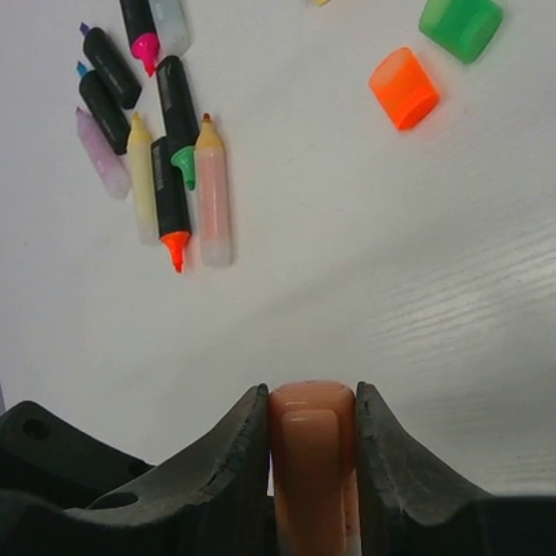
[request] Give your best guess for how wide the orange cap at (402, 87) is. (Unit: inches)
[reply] About 1.0 in
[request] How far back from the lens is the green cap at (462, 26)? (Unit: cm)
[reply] About 23.6 cm
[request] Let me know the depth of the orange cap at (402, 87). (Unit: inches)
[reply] About 10.1 in
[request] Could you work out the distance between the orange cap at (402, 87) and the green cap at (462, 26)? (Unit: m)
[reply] About 0.037 m
